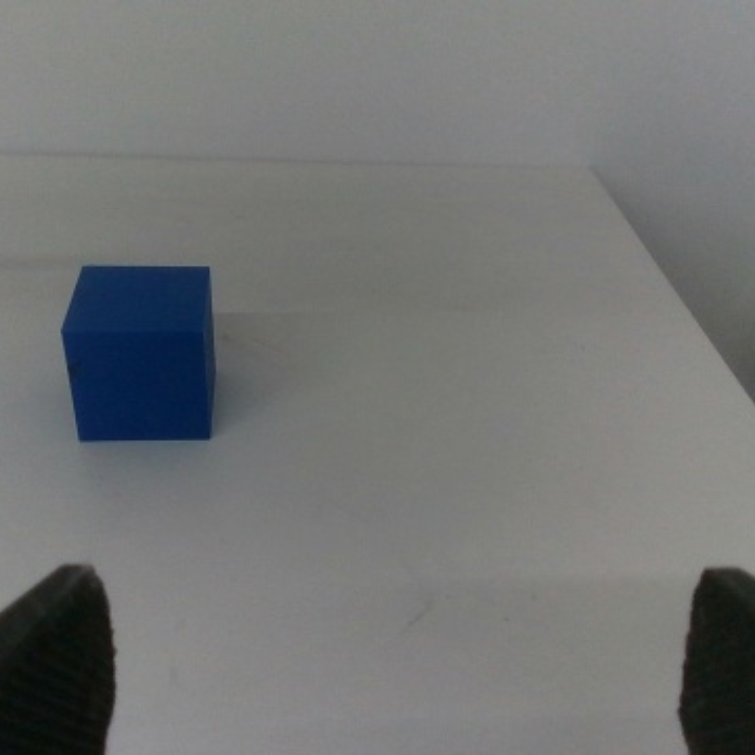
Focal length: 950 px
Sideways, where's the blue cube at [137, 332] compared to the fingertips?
3.5 inches to the left
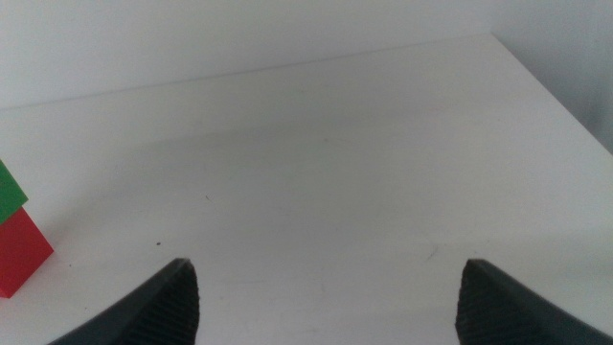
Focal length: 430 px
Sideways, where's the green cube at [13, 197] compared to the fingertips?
9.2 inches to the left
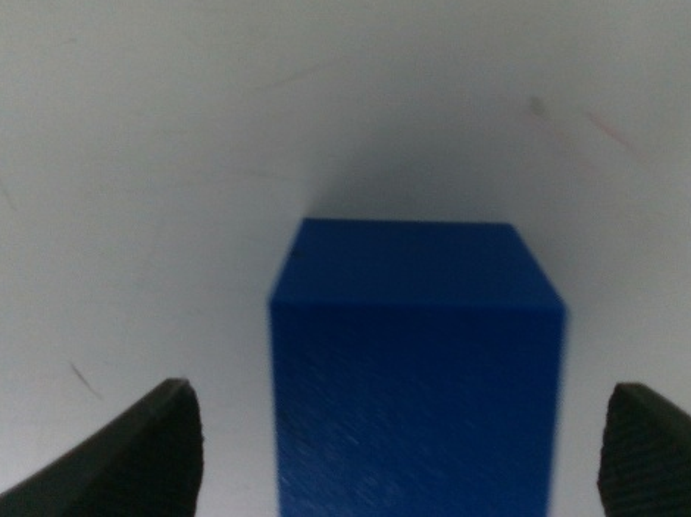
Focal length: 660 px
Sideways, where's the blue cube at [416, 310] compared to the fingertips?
0.1 inches to the right
